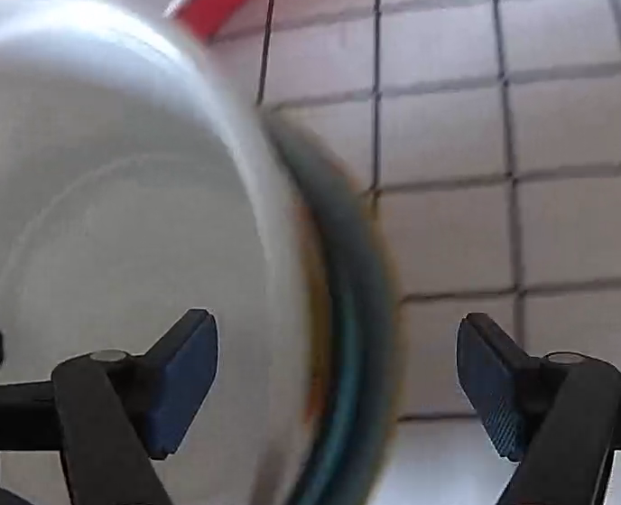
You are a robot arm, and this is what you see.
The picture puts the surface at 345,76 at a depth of 25.6 cm.
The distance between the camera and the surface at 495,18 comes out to 24.2 cm.
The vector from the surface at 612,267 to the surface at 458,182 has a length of 6.1 cm.
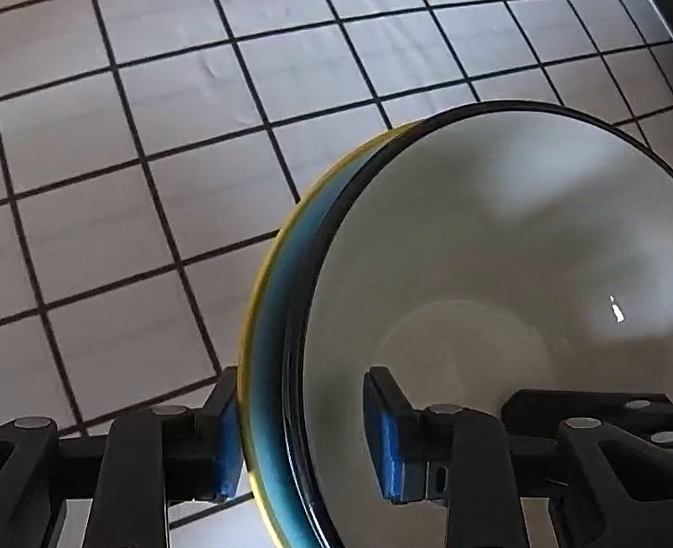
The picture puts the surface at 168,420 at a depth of 10.0 cm.
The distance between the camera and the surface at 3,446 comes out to 8.3 cm.
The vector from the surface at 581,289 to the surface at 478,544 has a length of 13.4 cm.
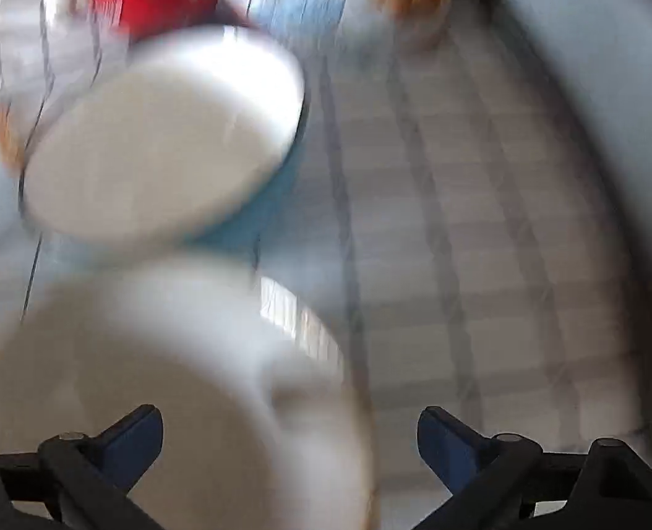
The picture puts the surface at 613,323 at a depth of 20.5 cm.
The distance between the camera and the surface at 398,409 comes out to 19.3 cm.
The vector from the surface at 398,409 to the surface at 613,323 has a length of 12.3 cm.
